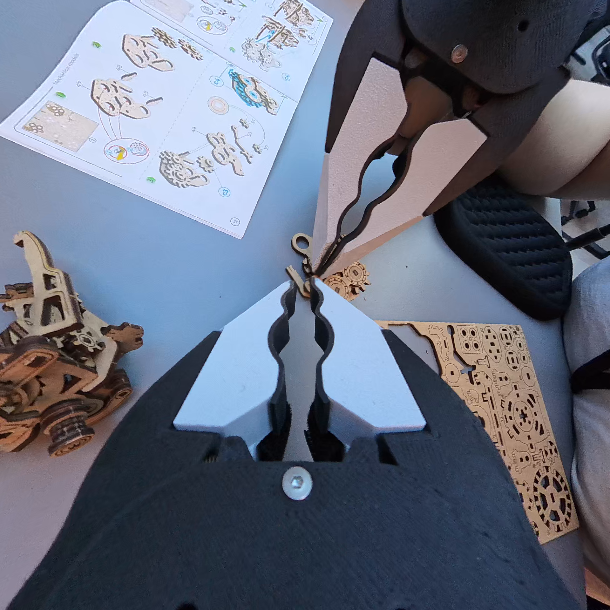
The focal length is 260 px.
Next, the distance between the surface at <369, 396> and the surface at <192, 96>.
~23.4 centimeters

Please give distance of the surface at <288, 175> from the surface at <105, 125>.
Approximately 12.2 centimeters.

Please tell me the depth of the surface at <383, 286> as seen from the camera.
It's about 20.8 centimeters away.

